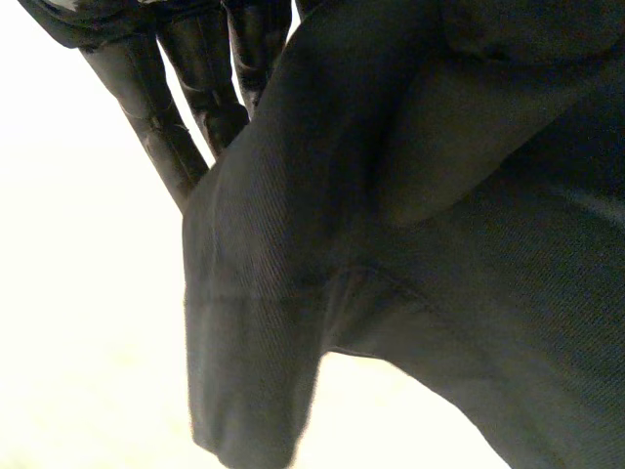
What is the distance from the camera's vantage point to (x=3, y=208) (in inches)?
23.65

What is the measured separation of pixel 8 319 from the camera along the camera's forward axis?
574 mm

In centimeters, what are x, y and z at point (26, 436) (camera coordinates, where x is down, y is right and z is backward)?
(28.8, -41.5, -55.2)

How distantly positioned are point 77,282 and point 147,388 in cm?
20.3

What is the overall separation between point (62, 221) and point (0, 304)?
5.92 inches

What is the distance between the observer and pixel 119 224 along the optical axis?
643mm

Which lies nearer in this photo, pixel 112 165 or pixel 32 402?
pixel 32 402

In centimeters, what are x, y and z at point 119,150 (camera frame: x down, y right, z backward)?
(-15.2, -33.9, -66.6)

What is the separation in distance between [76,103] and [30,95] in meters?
0.063

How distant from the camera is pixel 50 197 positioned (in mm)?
622

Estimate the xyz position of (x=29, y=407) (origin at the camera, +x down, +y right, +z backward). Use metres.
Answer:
(0.250, -0.417, -0.559)

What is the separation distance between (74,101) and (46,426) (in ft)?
1.673

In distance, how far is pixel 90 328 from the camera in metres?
0.600

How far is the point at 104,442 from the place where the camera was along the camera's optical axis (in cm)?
57.5

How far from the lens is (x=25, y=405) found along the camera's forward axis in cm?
55.9

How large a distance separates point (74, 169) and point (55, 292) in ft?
0.674

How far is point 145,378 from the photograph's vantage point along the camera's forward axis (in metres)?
0.608

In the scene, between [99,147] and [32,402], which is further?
[99,147]

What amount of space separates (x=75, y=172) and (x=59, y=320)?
0.801 ft

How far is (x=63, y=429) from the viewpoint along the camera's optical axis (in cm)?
56.5
